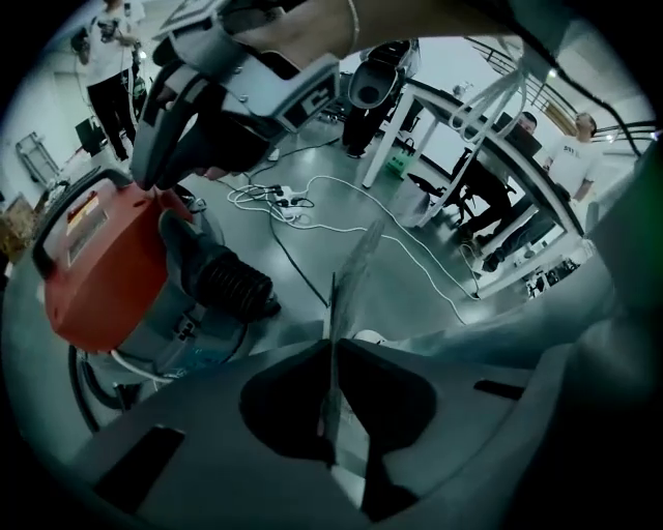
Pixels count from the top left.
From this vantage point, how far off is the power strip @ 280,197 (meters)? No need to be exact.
It's 0.72 m away.

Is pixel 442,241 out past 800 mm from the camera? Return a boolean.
True

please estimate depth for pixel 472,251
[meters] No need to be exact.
I'd say 1.12 m.

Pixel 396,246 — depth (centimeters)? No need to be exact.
It's roughly 81 cm from the lens.

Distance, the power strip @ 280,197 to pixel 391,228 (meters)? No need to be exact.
Just about 0.64 m.

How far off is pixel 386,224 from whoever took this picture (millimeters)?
Maybe 890 mm.

